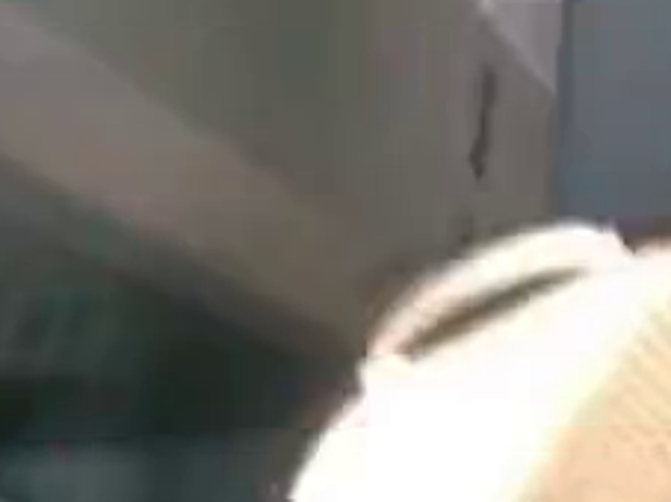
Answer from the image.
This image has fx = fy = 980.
> What is the depth value of the point at (503,406)? [meters]
0.587
> Please verify whether the lens is less than 0.2m from the point at (155,110).
no
> 0.3m: is the point at (622,293) farther than that from the camera?
yes
> How far away from the viewer does the point at (444,373) sit? [meters]
0.555
